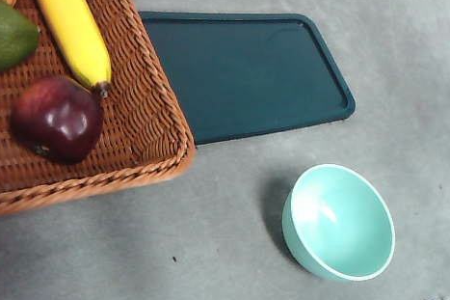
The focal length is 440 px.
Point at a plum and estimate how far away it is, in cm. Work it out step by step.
Pixel: (58, 118)
Opposite edges: (36, 153), (79, 84)
Apparent span = √((79 - 36)² + (153 - 84)²) = 81 px
True span ≈ 6.2 cm
Depth = focal length · true span / apparent span = 440 · 6.2 / 81 = 33.7 cm
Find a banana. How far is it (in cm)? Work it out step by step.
Pixel: (71, 28)
Opposite edges: (56, 42), (96, 23)
Apparent span = √((96 - 56)² + (42 - 23)²) = 44 px
True span ≈ 3.8 cm
Depth = focal length · true span / apparent span = 440 · 3.8 / 44 = 38.0 cm
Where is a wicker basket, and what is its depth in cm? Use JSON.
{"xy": [149, 123], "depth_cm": 38.7}
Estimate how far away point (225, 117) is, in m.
0.47
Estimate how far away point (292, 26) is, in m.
0.59
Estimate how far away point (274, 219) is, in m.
0.46
